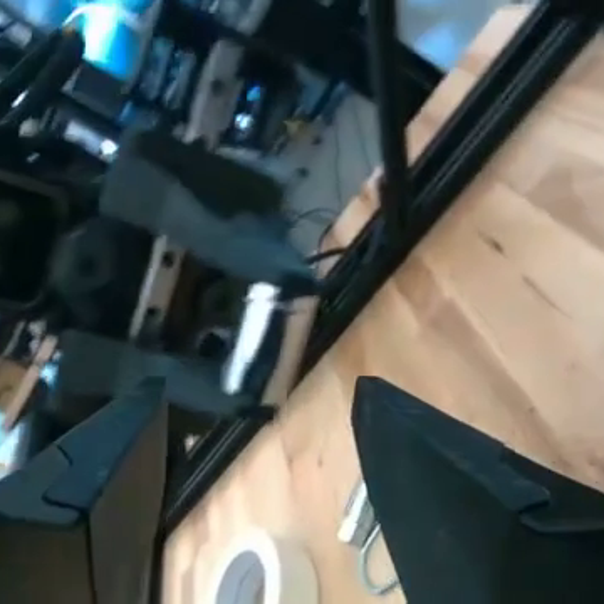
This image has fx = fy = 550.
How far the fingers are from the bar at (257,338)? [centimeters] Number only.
1.7
